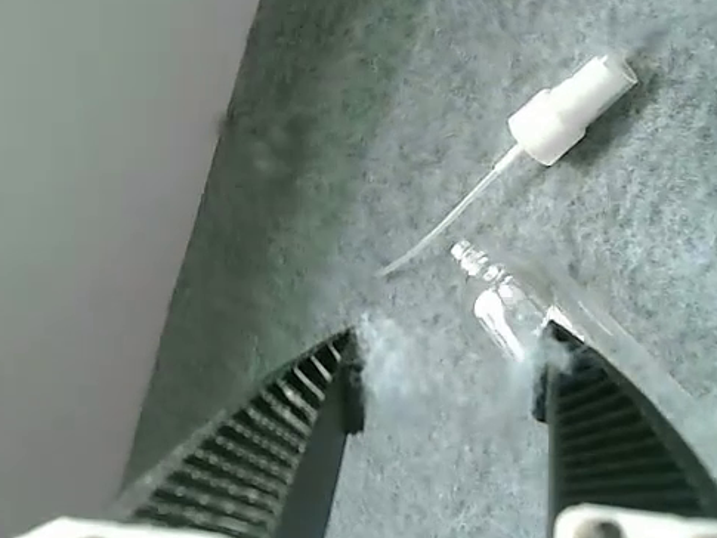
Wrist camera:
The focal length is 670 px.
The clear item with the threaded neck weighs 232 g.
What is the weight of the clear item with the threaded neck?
232 g
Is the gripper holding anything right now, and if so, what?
Nothing, its jaws are open
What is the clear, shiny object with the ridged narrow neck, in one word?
Bottle
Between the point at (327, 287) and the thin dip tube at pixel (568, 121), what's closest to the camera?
the thin dip tube at pixel (568, 121)
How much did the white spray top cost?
I can't tell its price from the photo.
